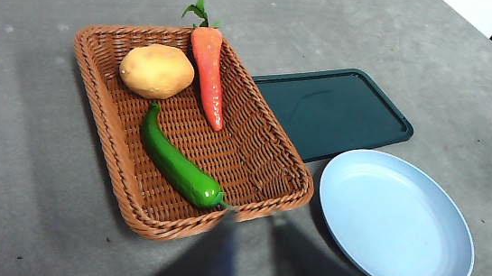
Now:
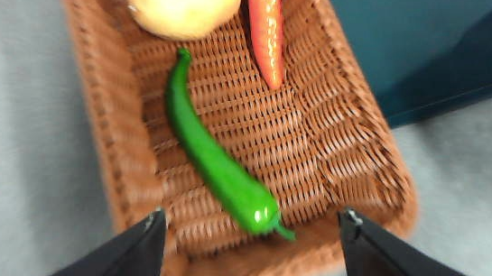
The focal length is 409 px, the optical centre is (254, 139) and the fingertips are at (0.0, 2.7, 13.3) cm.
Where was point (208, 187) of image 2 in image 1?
[171, 184]
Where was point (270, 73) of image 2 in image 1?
[214, 119]
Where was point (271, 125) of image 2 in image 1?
[215, 152]
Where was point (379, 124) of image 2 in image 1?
[286, 140]
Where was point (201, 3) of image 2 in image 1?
[169, 71]
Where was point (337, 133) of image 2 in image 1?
[260, 153]
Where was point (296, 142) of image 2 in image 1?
[233, 163]
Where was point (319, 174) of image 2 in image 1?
[249, 183]
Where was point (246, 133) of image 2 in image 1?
[198, 155]
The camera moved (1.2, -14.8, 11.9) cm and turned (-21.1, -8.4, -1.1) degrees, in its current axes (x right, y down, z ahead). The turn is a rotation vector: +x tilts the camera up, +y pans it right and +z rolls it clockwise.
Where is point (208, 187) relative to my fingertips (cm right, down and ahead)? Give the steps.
In image 1: (171, 184)
Lens distortion: small
Without the rotation = (171, 184) rotated by (21.1, 8.4, 1.1) degrees = (232, 30)
Parallax in y = 30 − 187 = -157 px
Pixels from centre = 30 − 139 = -109 px
Depth = (focal length × move down − pixels from centre × move ahead) ÷ parallax = (409 × (-14.8) − (-109) × 11.9) ÷ (-157) = (-6053.2 − (-1297.1)) ÷ (-157) = -4756.1 ÷ (-157) = 30.3 cm
Right of the camera = (x − centre x) × depth ÷ focal length = (208 − 254) × 30.3 ÷ 409 = -3.4 cm
Down from the camera = (y − centre y) × depth ÷ focal length = (187 − 139) × 30.3 ÷ 409 = 3.6 cm
From the fingertips = (right, down, depth) − fingertips = (-3.4, 3.6, 30.3) − (0.0, 2.7, 13.3) = (-3.4, 0.9, 17.0) cm
Would closing now pinch that exact spot? no
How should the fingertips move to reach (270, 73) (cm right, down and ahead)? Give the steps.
In image 1: (214, 119)
Lens distortion: small
Without the rotation = (214, 119) rotated by (21.1, 8.4, 1.1) degrees = (276, -42)
Parallax in y = -42 − 73 = -115 px
Pixels from centre = -42 − 139 = -181 px
Depth = (focal length × move down − pixels from centre × move ahead) ÷ parallax = (409 × (-14.8) − (-181) × 11.9) ÷ (-115) = (-6053.2 − (-2153.9)) ÷ (-115) = -3899.3 ÷ (-115) = 33.9 cm
Right of the camera = (x − centre x) × depth ÷ focal length = (270 − 254) × 33.9 ÷ 409 = 1.3 cm
Down from the camera = (y − centre y) × depth ÷ focal length = (73 − 139) × 33.9 ÷ 409 = -5.5 cm
From the fingertips = (right, down, depth) − fingertips = (1.3, -5.5, 33.9) − (0.0, 2.7, 13.3) = (1.3, -8.2, 20.6) cm
Would closing now pinch that exact spot? no
